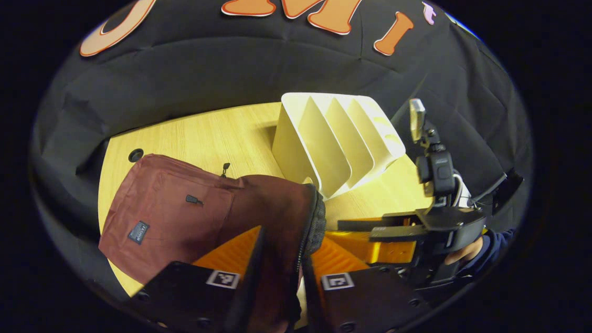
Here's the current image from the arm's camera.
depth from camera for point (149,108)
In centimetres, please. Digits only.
32.2
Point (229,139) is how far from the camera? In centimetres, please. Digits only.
46.8
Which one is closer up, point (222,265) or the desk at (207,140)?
point (222,265)
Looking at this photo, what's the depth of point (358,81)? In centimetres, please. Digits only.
59.9
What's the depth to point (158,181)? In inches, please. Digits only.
9.8
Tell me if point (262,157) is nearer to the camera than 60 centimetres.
Yes.
